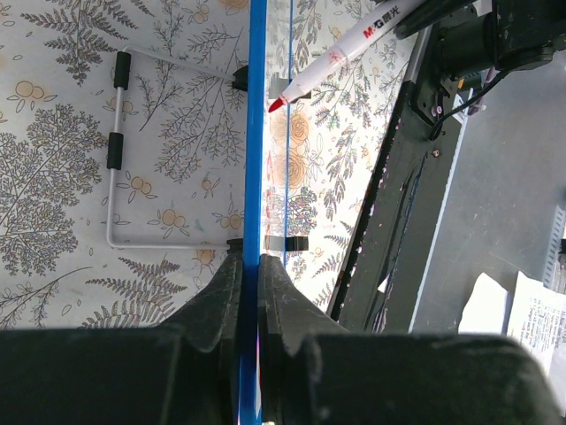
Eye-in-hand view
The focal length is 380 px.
### What distance separates pixel column 487, row 298 from the camera?
A) 0.185 meters B) 0.270 meters C) 0.395 meters D) 0.578 meters
D

### Pixel column 302, row 63: how much farther than pixel column 214, row 259?
A) 0.057 meters B) 0.093 meters
A

### Say the depth of pixel column 267, row 338.
A) 0.036 meters B) 0.144 meters C) 0.072 meters D) 0.018 meters
C

### Between pixel column 9, row 178 and pixel column 435, row 178, what's closest to the camera?
A) pixel column 9, row 178 B) pixel column 435, row 178
A

### How far back from the lens is pixel column 527, row 40?
A) 0.663 meters B) 1.777 meters C) 0.405 meters D) 1.085 meters
C

